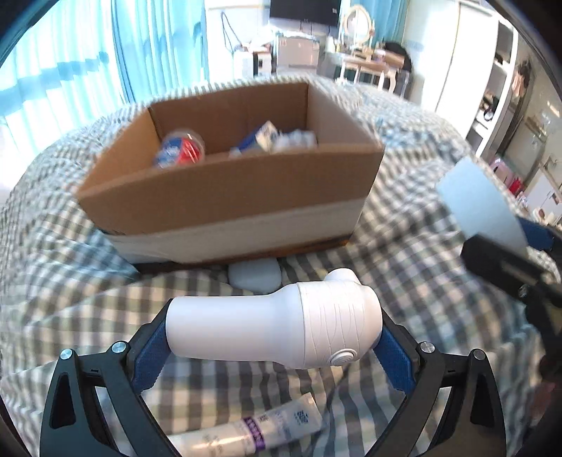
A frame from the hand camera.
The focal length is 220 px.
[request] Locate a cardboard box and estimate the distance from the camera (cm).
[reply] <228, 197>, 12.7cm
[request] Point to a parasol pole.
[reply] parasol pole not visible
